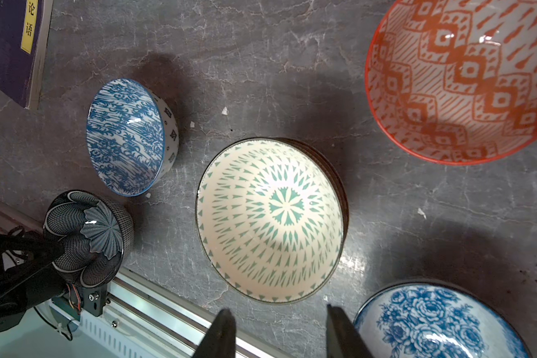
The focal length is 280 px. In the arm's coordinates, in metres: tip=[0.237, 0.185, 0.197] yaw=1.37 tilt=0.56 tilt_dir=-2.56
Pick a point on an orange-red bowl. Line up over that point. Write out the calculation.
Orange-red bowl: at (477, 54)
Spot straight below the gripper: (337, 237)
Error right in the picture ≈ 0.087 m
Error up in the picture ≈ 0.120 m
Picture right, in the arm's axes = (cos(yaw), sin(yaw)) = (cos(1.37), sin(1.37)) = (0.199, 0.980)
Picture up, in the arm's axes = (-sin(yaw), cos(yaw)) = (-0.980, 0.199)
Move = error right × picture right + error up × picture up = 0.087 × (0.199, 0.980) + 0.120 × (-0.980, 0.199) = (-0.100, 0.109) m
Target = tip + move = (0.237, 0.185) + (-0.100, 0.109) = (0.137, 0.294) m
Distance to move = √((-0.100)² + 0.109²) = 0.148 m
Lined up before moving (within 0.02 m)? 0.148 ≥ 0.02, so no
